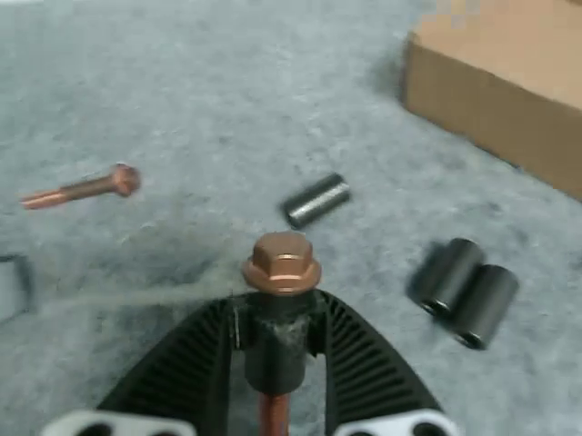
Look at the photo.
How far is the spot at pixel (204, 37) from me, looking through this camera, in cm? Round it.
Looks like 35 centimetres.

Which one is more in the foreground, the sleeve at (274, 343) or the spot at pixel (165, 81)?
The sleeve at (274, 343) is nearer.

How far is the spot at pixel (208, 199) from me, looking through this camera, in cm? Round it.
Somewhere near 24 centimetres.

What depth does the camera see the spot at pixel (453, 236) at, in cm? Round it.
The depth is 21 centimetres.

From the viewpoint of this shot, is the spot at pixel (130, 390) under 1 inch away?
no

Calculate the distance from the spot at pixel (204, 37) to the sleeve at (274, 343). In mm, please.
I'd say 312 millimetres.

